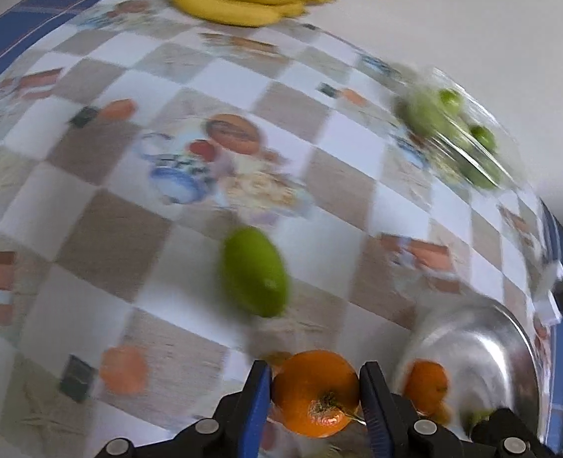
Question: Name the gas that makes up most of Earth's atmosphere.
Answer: Nitrogen

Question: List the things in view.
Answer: Orange fruits, green oval fruit, bananas, metal bowl, clear container with green items, checkered tablecloth, gripper

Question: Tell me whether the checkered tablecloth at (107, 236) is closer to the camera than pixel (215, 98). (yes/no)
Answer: Yes

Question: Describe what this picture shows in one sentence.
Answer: A dark gripper is at an orange fruit on a checkered tablecloth, with a green oval fruit, a metal bowl, a clear container of green items and some bananas around it.

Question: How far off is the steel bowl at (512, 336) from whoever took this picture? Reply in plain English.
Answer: Its depth is about 22.8 cm.

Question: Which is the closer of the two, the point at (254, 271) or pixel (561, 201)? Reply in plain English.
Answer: The point at (254, 271) is the nearer one.

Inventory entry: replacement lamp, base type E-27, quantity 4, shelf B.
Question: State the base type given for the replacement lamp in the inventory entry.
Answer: The lamp's base type is E-27.

